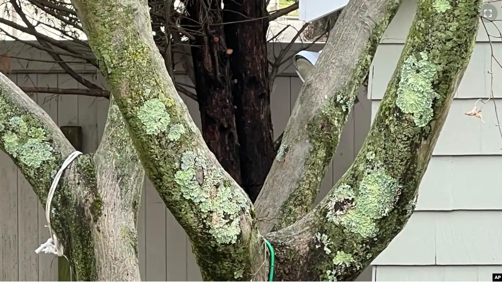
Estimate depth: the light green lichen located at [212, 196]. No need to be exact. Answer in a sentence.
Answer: Measured from the camera, the light green lichen located at [212, 196] is 172 centimeters away.
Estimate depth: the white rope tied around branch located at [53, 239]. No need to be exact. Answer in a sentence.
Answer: Measured from the camera, the white rope tied around branch located at [53, 239] is 213 centimeters away.
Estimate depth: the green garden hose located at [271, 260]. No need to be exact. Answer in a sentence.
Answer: Measured from the camera, the green garden hose located at [271, 260] is 186 centimeters away.
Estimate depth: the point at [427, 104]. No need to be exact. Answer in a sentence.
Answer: Measured from the camera, the point at [427, 104] is 168 centimeters away.
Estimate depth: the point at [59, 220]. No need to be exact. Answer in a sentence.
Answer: Measured from the camera, the point at [59, 220] is 210 centimeters away.
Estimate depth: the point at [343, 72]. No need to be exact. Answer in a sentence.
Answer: Measured from the camera, the point at [343, 72] is 235 centimeters away.
